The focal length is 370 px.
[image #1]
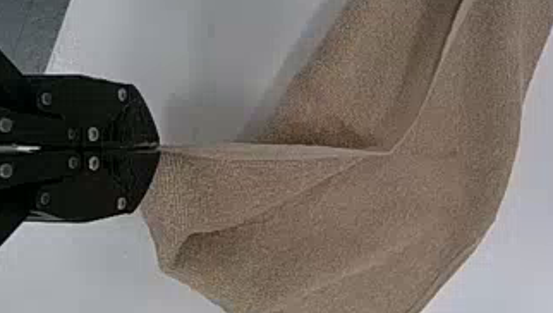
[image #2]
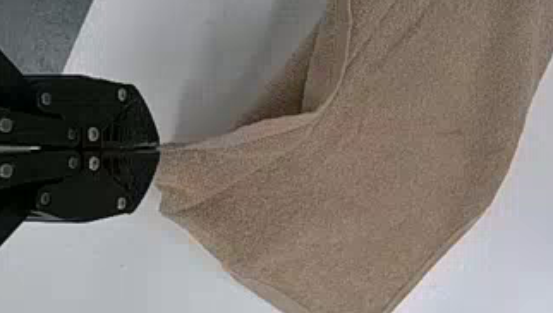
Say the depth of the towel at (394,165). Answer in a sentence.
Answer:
The depth of the towel at (394,165) is 0.312 m.
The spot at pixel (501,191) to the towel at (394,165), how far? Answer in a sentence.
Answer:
The actual distance between the spot at pixel (501,191) and the towel at (394,165) is close to 0.127 m.
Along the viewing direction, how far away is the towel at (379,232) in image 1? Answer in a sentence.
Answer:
The depth of the towel at (379,232) in image 1 is 0.308 m.
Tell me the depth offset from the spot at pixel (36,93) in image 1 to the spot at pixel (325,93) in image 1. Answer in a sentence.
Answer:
The spot at pixel (325,93) in image 1 sits deeper in the scene than the spot at pixel (36,93) in image 1, by 0.140 m.
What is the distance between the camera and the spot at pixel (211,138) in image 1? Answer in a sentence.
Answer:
From the lens, the spot at pixel (211,138) in image 1 is about 0.264 m away.
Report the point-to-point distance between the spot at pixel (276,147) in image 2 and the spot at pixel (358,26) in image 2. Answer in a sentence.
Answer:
Measured in 3D, the distance from the spot at pixel (276,147) in image 2 to the spot at pixel (358,26) in image 2 is 0.105 m.
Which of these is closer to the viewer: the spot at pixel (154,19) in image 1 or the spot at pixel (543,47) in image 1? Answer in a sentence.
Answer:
The spot at pixel (154,19) in image 1 and the spot at pixel (543,47) in image 1 differ in depth, and the closer of them is the spot at pixel (154,19) in image 1.
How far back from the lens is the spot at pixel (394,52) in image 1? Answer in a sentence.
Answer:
The image puts the spot at pixel (394,52) in image 1 at a depth of 0.277 m.
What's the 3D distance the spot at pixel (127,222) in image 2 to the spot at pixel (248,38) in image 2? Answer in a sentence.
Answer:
The 3D distance between the spot at pixel (127,222) in image 2 and the spot at pixel (248,38) in image 2 comes to 0.160 m.
